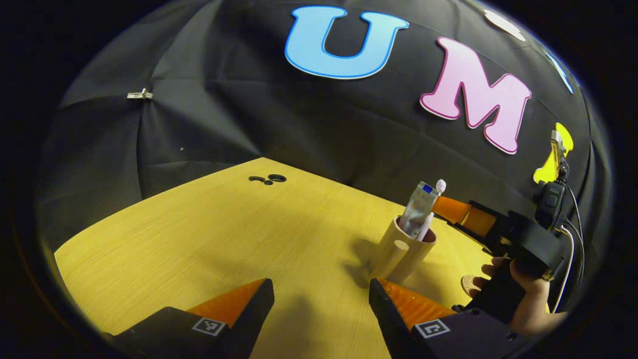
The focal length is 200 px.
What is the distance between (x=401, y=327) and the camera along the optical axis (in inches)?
2.51

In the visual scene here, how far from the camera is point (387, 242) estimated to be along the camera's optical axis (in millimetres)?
238

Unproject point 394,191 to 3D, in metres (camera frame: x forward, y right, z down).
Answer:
(0.546, 0.225, 0.036)

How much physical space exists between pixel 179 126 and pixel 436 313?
748mm

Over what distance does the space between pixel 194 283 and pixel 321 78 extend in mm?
554

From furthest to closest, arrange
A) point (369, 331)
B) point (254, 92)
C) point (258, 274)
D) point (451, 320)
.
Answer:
1. point (254, 92)
2. point (258, 274)
3. point (369, 331)
4. point (451, 320)

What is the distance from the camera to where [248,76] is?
1.636ft

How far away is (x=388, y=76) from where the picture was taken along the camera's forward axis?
403 mm

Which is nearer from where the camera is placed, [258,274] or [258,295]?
[258,295]

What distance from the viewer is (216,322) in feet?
0.19

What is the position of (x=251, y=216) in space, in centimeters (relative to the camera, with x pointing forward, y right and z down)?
(33.1, -12.4, 7.3)

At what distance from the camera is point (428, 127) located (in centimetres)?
43.0

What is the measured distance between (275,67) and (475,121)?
577 millimetres

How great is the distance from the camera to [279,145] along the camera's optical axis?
23.51 inches

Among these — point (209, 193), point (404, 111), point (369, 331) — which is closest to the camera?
point (369, 331)

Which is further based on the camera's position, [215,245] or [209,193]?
[209,193]

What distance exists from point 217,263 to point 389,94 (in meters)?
0.53

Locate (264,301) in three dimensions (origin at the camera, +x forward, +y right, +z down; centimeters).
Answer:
(10.8, -4.0, 9.7)

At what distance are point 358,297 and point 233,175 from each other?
0.42 m

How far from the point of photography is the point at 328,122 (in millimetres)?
519

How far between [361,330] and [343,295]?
6.3 cm

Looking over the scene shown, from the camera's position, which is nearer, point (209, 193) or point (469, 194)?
point (209, 193)

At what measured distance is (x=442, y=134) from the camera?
42.2 cm
